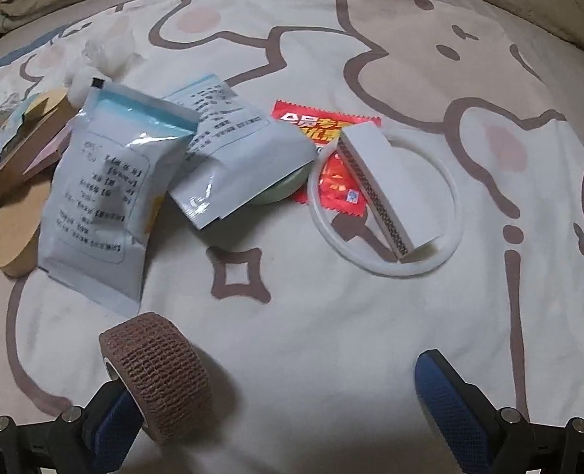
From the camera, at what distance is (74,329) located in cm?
10.9

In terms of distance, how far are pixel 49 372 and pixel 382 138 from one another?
20.1 centimetres

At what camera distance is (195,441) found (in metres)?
0.093

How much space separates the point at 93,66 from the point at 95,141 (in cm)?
13.1

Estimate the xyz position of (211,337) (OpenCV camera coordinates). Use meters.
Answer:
(-0.033, 0.041, 0.113)

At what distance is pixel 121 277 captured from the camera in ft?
0.372

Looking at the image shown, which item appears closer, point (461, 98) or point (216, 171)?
point (216, 171)

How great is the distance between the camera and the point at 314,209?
136 millimetres

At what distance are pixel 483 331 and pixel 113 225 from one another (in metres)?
0.169

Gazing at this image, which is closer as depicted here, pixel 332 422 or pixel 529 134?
pixel 332 422

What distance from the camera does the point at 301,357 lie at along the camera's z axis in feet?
0.362

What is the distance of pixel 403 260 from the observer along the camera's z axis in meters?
0.127

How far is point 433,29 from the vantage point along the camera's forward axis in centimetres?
22.0

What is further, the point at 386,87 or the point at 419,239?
the point at 386,87

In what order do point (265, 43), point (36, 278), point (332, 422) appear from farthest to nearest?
point (265, 43), point (36, 278), point (332, 422)

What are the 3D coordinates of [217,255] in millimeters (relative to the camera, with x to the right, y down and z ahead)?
(-33, 8, 128)

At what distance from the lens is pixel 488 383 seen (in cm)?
10.0

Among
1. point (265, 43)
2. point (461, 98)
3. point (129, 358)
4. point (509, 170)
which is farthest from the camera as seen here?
point (265, 43)

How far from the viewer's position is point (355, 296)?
0.399 ft

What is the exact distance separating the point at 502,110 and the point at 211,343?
0.254 m

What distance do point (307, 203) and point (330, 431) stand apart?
0.101 meters

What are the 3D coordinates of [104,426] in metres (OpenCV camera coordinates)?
(-0.051, 0.049, 0.055)

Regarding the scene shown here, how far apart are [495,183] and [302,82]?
13.7 centimetres
